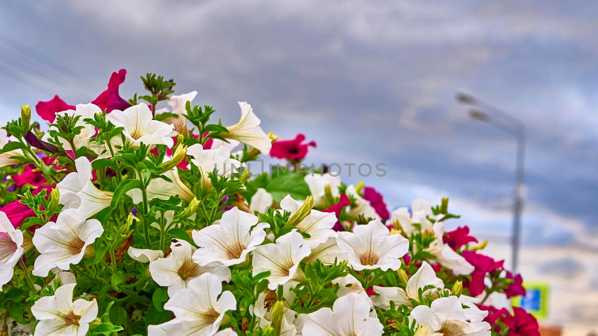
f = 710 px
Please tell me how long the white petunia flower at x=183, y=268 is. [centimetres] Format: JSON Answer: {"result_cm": 5.8}
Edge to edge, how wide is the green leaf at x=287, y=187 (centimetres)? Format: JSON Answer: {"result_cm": 2.6}
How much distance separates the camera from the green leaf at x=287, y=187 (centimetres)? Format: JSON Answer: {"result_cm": 79.3}
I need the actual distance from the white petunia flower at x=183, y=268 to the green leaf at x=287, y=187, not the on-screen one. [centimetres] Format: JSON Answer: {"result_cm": 27.6}
